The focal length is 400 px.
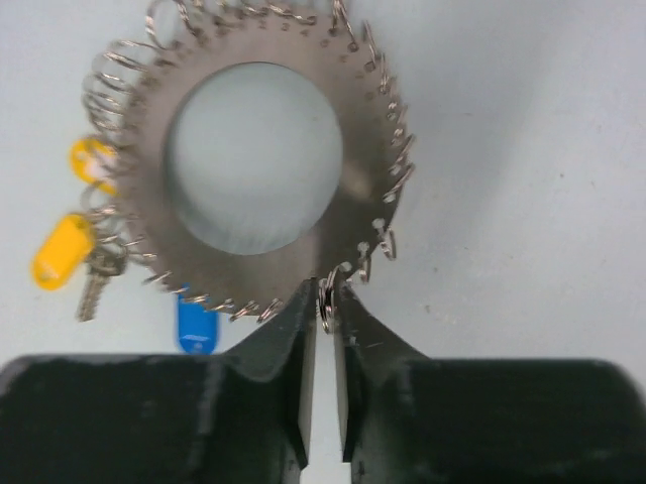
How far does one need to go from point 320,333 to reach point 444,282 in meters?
0.068

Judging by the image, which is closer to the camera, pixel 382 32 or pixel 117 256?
pixel 382 32

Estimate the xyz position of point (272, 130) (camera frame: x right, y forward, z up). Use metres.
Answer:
(-0.027, 0.191, 0.055)

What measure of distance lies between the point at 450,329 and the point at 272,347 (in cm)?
13.7

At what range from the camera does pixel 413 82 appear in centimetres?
18.1

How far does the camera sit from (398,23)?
0.584ft

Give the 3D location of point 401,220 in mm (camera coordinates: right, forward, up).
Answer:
(36, 192, 12)

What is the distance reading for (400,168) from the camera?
17.9 cm

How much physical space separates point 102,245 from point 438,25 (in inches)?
7.82

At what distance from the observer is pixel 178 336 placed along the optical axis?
8.29 inches

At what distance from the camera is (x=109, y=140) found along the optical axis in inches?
7.71

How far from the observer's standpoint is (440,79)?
0.180 metres

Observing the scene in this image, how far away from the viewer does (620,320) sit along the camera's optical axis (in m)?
0.190

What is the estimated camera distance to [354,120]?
0.183 m

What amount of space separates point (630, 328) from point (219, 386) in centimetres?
22.0

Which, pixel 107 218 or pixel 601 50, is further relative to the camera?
pixel 107 218
